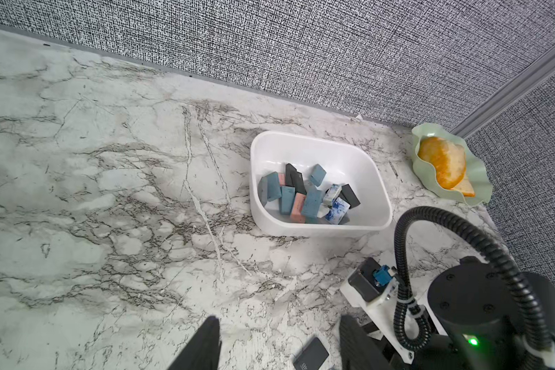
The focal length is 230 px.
Give the along-axis distance from the fingertip plane to the white storage box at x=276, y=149. In centimetres, please. Reply in plain English.
Roughly 33.4 cm.

Report fingertip-to-teal-blue eraser at x=272, y=178 range. In centimetres, please. Reply in plain English.
Looks like 30.2 cm.

Is the black eraser at x=308, y=361 on the gripper's right or left side? Reply in plain English.
Hmm, right.

Is the gripper going to be short of the black eraser at x=308, y=361 even after moving 18 cm in the direction it points?
No.

